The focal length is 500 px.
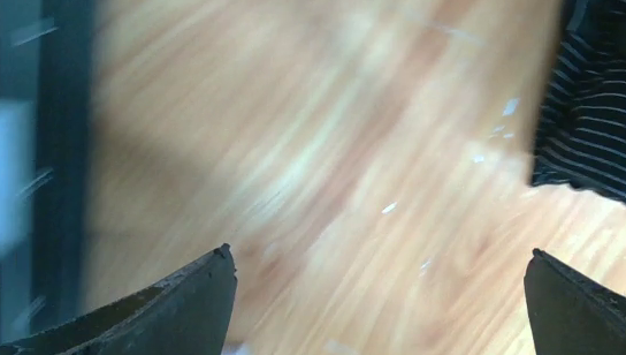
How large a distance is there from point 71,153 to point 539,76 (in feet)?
0.596

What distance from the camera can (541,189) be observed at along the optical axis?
240mm

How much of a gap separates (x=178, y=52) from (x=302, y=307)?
4.29 inches

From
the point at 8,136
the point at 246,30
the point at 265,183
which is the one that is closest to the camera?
the point at 8,136

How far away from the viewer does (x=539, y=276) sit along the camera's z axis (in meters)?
0.127

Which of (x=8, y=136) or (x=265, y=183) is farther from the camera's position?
(x=265, y=183)

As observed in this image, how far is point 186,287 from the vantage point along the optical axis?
114mm

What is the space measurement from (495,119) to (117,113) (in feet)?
0.481

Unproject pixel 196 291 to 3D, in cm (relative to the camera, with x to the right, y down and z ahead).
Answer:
(-2.7, 2.6, 11.9)

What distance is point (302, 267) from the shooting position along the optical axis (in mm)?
197

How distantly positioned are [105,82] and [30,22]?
0.031 metres

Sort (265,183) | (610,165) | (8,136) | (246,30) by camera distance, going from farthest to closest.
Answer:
(610,165), (265,183), (246,30), (8,136)

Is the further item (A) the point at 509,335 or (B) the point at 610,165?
(A) the point at 509,335

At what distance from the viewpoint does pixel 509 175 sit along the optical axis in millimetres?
227

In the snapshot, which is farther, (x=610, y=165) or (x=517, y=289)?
(x=517, y=289)

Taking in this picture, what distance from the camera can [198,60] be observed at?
155 millimetres

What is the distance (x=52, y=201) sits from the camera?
13.2 cm

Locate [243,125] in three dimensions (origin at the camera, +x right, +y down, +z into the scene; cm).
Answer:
(-2.2, -1.7, 16.7)

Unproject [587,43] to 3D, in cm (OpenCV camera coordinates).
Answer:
(12.0, -5.9, 20.5)

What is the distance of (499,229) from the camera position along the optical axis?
238 millimetres

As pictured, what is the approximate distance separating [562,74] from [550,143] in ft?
0.104

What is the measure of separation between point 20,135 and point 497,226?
0.196 m

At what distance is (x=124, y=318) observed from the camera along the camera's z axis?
9.4cm
